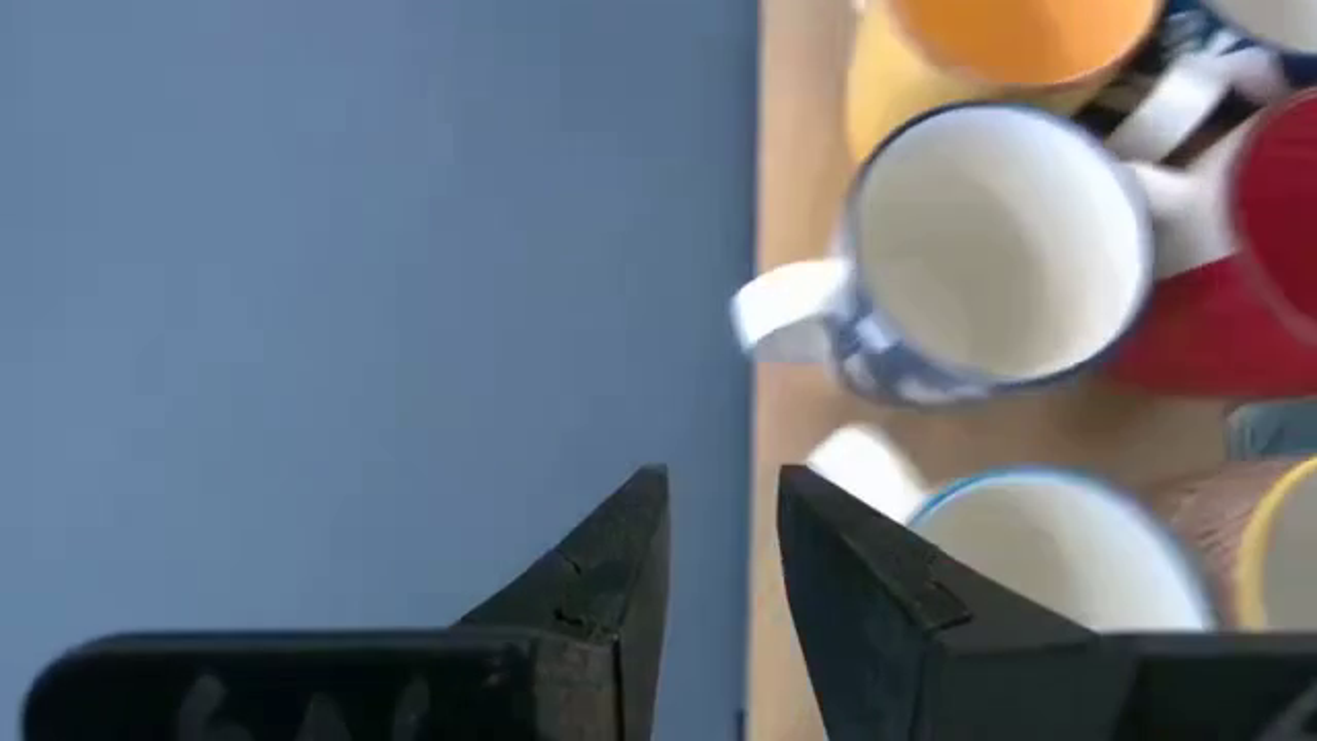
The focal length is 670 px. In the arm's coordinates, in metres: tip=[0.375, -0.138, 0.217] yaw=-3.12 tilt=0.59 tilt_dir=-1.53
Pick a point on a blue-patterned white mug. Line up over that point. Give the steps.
Blue-patterned white mug: at (1021, 188)
Where the gripper would land: (694, 524)
Error right in the image ≈ 0.105 m
Error up in the image ≈ 0.103 m
Image right, in the arm's axes = (cos(yaw), sin(yaw)) = (cos(-3.12), sin(-3.12)) = (-1.000, -0.022)
Image up, in the arm's axes = (-sin(yaw), cos(yaw)) = (0.022, -1.000)
Move = error right · image right + error up · image up = 0.105 · (-1.000, -0.022) + 0.103 · (0.022, -1.000) = (-0.103, -0.105) m
Goal = tip + move = (0.375, -0.138) + (-0.103, -0.105) = (0.272, -0.243) m
Length of the move = √((-0.103)² + (-0.105)²) = 0.147 m
Already lined up (within 0.02 m)? 0.147 ≥ 0.02, so no
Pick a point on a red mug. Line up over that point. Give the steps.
Red mug: at (1223, 338)
Where the gripper would land: (694, 524)
Error right in the image ≈ 0.155 m
Error up in the image ≈ 0.049 m
Image right, in the arm's axes = (cos(yaw), sin(yaw)) = (cos(-3.12), sin(-3.12)) = (-1.000, -0.022)
Image up, in the arm's axes = (-sin(yaw), cos(yaw)) = (0.022, -1.000)
Move = error right · image right + error up · image up = 0.155 · (-1.000, -0.022) + 0.049 · (0.022, -1.000) = (-0.154, -0.052) m
Goal = tip + move = (0.375, -0.138) + (-0.154, -0.052) = (0.221, -0.190) m
Length of the move = √((-0.154)² + (-0.052)²) = 0.163 m
Already lined up (within 0.02 m)? 0.163 ≥ 0.02, so no
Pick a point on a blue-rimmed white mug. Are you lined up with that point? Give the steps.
Blue-rimmed white mug: at (1054, 534)
Where the gripper would land: (694, 524)
Error right in the image ≈ 0.099 m
Error up in the image ≈ -0.007 m
Image right, in the arm's axes = (cos(yaw), sin(yaw)) = (cos(-3.12), sin(-3.12)) = (-1.000, -0.022)
Image up, in the arm's axes = (-sin(yaw), cos(yaw)) = (0.022, -1.000)
Move = error right · image right + error up · image up = 0.099 · (-1.000, -0.022) + (-0.007) · (0.022, -1.000) = (-0.099, 0.005) m
Goal = tip + move = (0.375, -0.138) + (-0.099, 0.005) = (0.276, -0.133) m
Length of the move = √((-0.099)² + 0.005²) = 0.099 m
Lined up (within 0.02 m)? 0.099 ≥ 0.02, so no
